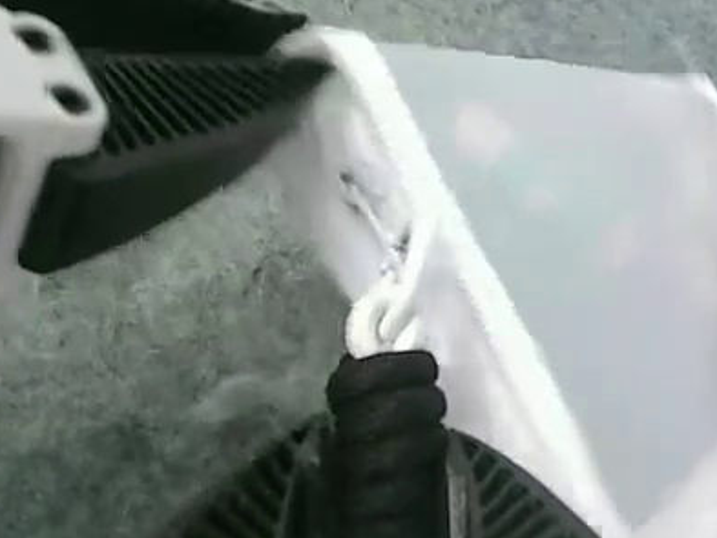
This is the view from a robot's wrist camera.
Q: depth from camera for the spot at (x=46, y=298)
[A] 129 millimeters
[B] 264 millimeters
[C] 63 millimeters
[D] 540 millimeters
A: B
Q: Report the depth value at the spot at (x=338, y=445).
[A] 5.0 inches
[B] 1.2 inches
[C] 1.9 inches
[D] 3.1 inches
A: A
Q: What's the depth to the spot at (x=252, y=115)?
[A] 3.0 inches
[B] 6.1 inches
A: B
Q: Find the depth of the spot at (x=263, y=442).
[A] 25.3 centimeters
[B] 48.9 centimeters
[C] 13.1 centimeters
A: A
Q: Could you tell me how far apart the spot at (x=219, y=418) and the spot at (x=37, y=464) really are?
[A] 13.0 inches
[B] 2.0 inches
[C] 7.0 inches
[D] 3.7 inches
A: B
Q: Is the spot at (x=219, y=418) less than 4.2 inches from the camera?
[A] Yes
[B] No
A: B
